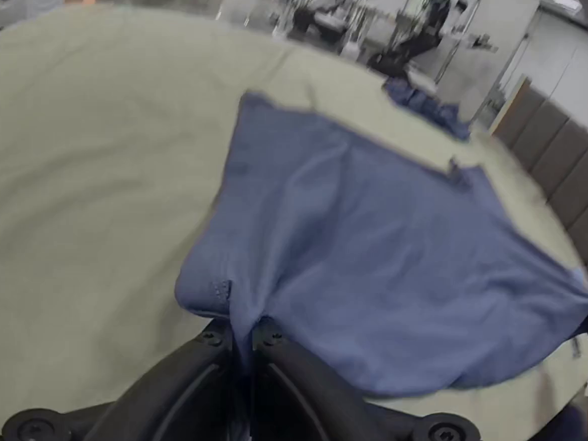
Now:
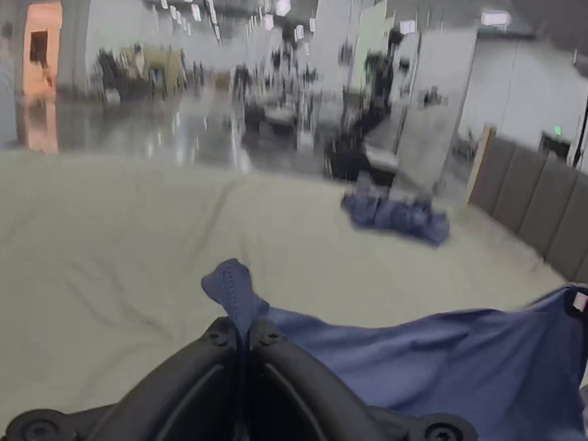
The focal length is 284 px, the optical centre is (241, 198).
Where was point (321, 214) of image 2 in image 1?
[364, 86]
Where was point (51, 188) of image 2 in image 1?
[135, 27]
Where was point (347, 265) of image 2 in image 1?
[383, 119]
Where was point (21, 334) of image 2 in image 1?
[136, 94]
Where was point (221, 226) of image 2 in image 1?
[286, 70]
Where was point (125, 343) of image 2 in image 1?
[223, 107]
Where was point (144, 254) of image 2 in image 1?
[229, 70]
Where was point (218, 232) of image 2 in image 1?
[284, 72]
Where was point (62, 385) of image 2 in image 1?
[176, 120]
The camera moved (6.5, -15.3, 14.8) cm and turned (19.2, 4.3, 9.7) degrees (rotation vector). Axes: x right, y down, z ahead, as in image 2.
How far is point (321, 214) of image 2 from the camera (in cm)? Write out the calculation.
In image 1: (364, 86)
Lens distortion: too large to triangulate
Depth by eye ≈ 73.5 cm
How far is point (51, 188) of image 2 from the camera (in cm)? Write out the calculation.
In image 1: (135, 27)
Lens distortion: too large to triangulate
Depth by eye ≈ 61.2 cm
